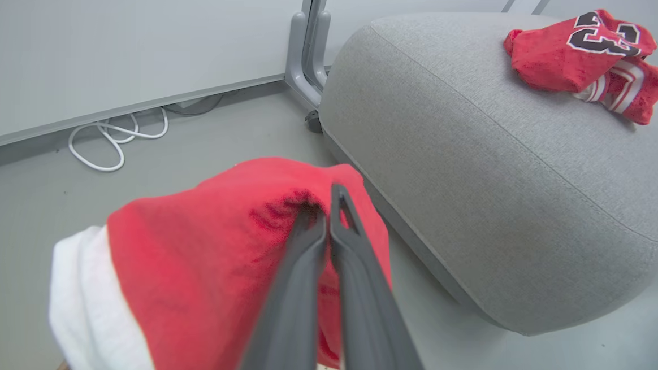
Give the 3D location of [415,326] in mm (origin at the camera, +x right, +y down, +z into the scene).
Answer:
(156, 253, 493)

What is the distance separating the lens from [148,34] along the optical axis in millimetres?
495

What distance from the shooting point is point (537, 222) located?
31.1cm

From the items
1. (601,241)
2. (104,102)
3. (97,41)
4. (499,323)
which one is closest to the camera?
(601,241)

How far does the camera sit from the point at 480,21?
0.508 metres

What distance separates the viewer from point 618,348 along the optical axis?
540mm

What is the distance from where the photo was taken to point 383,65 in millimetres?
428

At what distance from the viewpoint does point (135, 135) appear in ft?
2.029

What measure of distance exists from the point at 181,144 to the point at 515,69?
0.663 meters

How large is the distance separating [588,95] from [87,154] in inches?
35.32

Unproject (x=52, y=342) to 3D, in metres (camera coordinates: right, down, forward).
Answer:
(-0.385, 0.220, 0.373)

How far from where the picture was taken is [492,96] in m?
0.351

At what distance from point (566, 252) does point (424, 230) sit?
0.190m

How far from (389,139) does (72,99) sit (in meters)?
0.587

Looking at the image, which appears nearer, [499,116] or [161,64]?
[499,116]

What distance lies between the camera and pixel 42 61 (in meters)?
0.428

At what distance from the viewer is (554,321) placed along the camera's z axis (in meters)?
0.345

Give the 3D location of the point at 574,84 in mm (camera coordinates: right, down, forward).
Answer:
(302, -124, 317)

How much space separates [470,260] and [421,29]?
374mm

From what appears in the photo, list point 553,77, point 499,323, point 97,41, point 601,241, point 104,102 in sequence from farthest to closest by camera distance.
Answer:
point 104,102 → point 97,41 → point 499,323 → point 553,77 → point 601,241

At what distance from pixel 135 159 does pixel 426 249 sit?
2.026ft

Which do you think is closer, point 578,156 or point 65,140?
point 578,156

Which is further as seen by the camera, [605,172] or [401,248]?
[401,248]
